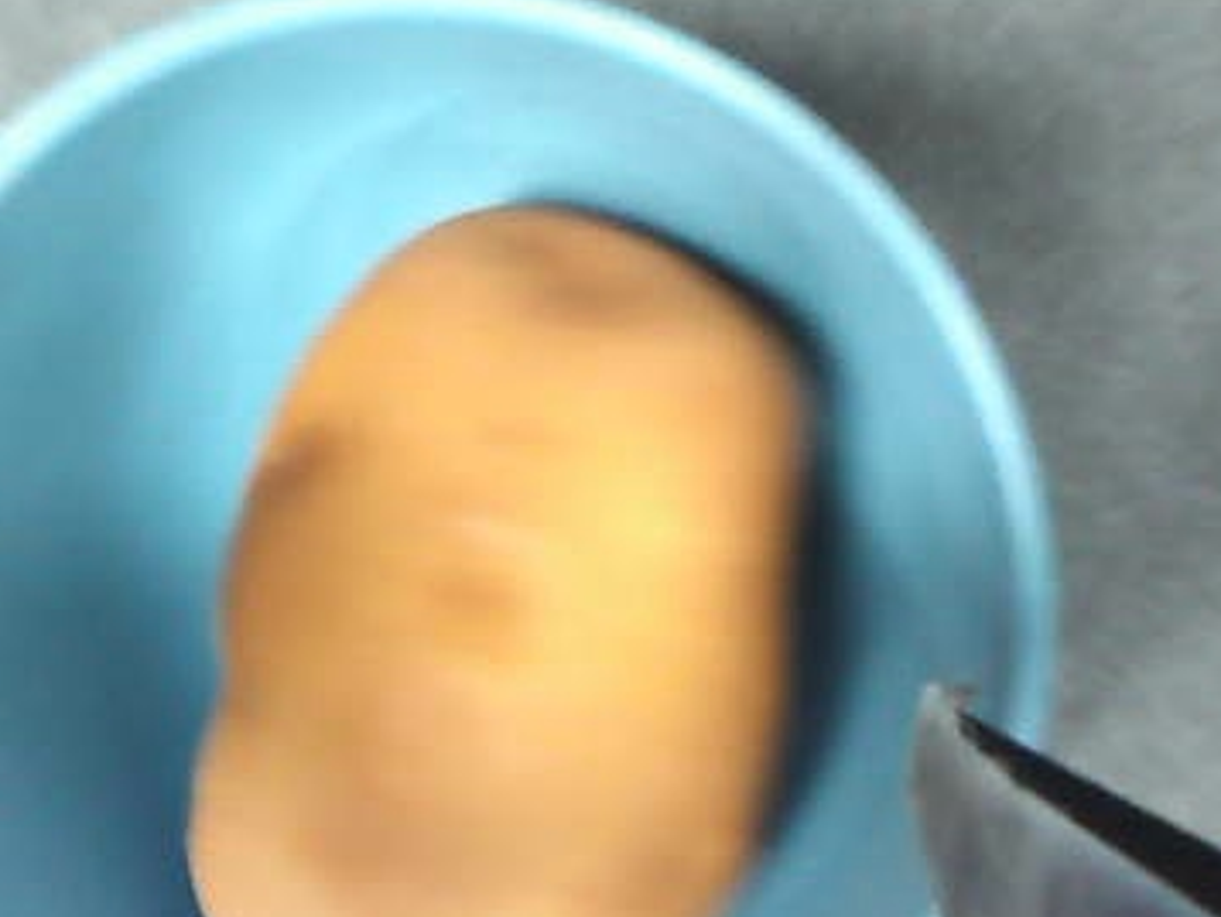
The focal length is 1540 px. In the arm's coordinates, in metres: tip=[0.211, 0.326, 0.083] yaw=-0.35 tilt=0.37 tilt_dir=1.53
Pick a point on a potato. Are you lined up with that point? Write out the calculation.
Potato: pixel (501, 631)
Going straight down, the gripper lands at: (466, 625)
Error right in the picture ≈ 0.008 m
Error up in the picture ≈ 0.007 m
Picture right, in the arm's axes = (cos(yaw), sin(yaw)) = (cos(-0.35), sin(-0.35)) = (0.939, -0.343)
Picture up, in the arm's axes = (-sin(yaw), cos(yaw)) = (0.343, 0.939)
Move = error right × picture right + error up × picture up = 0.008 × (0.939, -0.343) + 0.007 × (0.343, 0.939) = (0.010, 0.004) m
Target = tip + move = (0.211, 0.326) + (0.010, 0.004) = (0.221, 0.330) m
Distance to move = √(0.010² + 0.004²) = 0.011 m
Lined up (within 0.02 m)? 0.011 < 0.02, so yes
